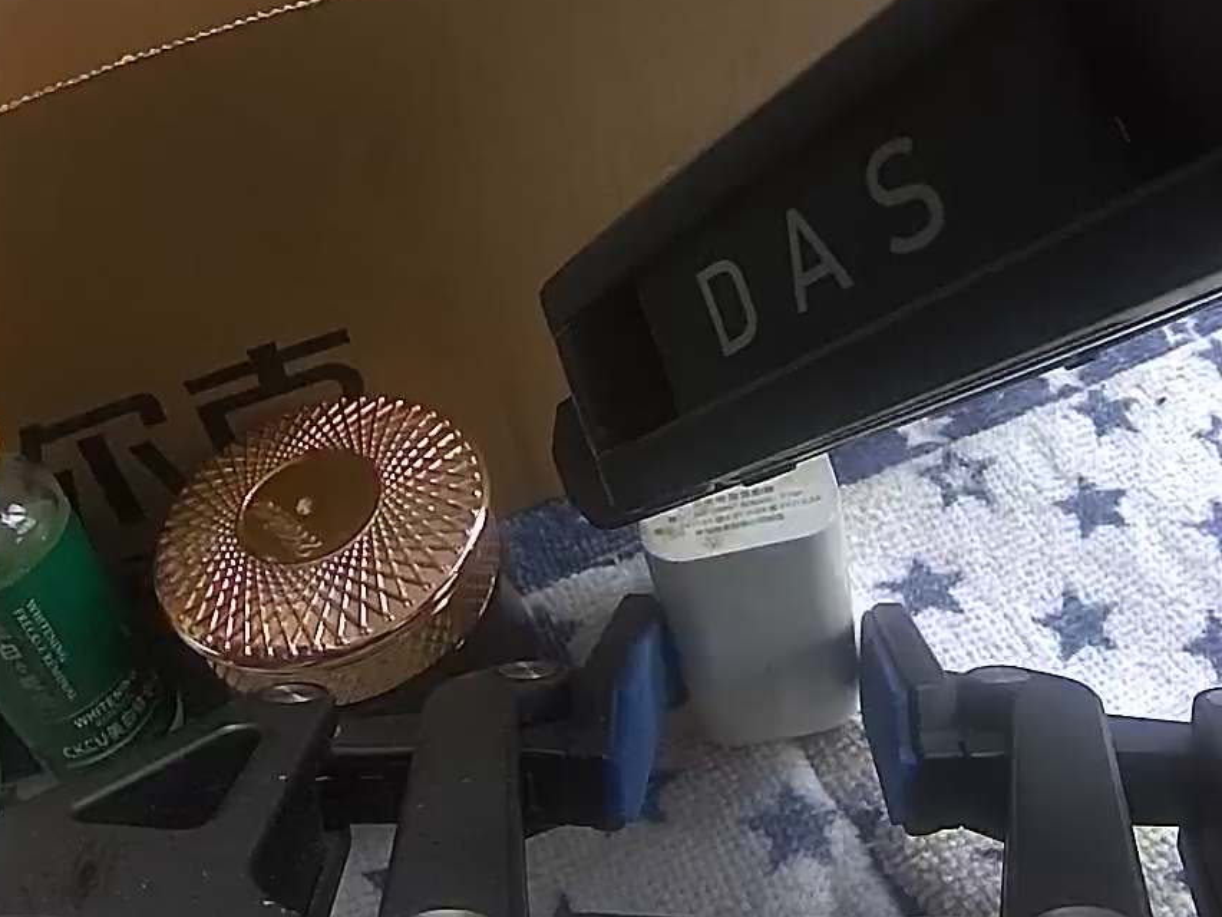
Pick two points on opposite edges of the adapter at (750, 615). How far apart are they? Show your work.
Real size ~ 2.3 cm
Edge pixels: (675, 640), (851, 584)
Size in the image = sqrt((851 - 675)**2 + (640 - 584)**2) = 185 px
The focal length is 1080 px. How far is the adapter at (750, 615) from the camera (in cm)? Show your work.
Depth = focal length * real size / size in the image = 1080 * 2.3 / 185 = 13.4 cm
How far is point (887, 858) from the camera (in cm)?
13.3
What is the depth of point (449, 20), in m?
0.12
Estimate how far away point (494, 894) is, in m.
0.07
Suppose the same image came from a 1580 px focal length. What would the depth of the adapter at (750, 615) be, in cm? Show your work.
Depth = focal length * real size / size in the image = 1580 * 2.3 / 185 = 19.6 cm
